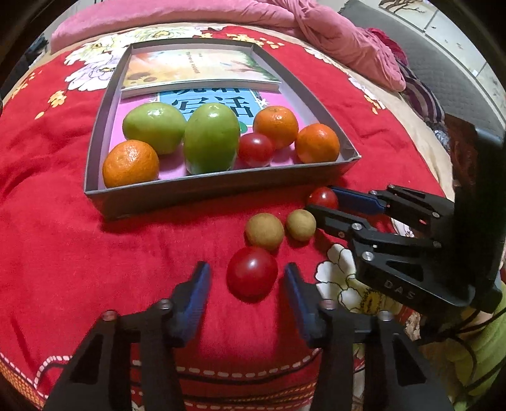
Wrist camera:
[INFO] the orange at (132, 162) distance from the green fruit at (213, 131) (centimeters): 5.0
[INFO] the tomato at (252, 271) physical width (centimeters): 3.1
